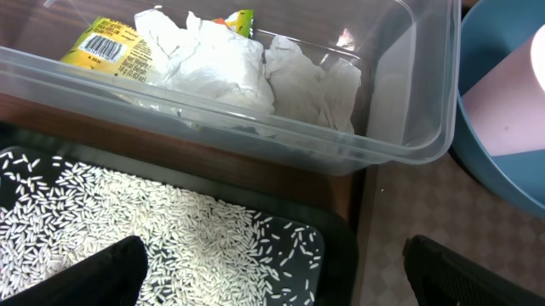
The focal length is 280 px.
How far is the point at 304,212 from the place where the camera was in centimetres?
19.0

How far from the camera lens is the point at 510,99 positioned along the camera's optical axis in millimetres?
172

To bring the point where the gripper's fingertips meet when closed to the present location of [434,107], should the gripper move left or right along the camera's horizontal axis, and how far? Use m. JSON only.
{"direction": "right", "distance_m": 0.081}

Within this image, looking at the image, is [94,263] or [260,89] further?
[260,89]

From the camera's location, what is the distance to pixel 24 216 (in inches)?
7.39

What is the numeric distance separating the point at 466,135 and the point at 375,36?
0.329 ft

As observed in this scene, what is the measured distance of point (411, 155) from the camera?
0.13 meters

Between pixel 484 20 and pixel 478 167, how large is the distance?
0.439ft

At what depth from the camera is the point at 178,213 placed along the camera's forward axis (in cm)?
19.7

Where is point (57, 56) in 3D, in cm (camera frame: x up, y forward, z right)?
(7.9, 22.3, -17.7)

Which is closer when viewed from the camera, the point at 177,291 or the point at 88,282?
the point at 88,282

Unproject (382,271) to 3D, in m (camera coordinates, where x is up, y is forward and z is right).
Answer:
(-0.086, 0.200, 0.079)

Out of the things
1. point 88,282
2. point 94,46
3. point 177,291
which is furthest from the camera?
point 94,46

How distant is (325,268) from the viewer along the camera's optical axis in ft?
0.64

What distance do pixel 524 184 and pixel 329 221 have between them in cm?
17.4

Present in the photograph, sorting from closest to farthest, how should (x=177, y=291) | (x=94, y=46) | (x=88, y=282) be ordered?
(x=88, y=282), (x=177, y=291), (x=94, y=46)

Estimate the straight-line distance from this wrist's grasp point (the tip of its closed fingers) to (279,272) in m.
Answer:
0.11

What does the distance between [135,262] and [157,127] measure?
13.6 centimetres

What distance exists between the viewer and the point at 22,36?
225mm

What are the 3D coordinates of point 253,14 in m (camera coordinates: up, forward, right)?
(0.115, 0.227, -0.018)

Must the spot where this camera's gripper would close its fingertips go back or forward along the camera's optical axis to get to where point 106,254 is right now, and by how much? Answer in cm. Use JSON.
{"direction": "back", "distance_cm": 1.9}

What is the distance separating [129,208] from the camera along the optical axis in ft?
0.64

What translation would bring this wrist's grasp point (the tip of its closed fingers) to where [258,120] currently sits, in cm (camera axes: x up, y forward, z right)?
(4.9, 3.0, -0.6)

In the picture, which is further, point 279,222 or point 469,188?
point 469,188

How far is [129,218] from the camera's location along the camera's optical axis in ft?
0.63

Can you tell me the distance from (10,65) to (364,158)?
0.573ft

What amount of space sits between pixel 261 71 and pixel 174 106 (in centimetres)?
9.2
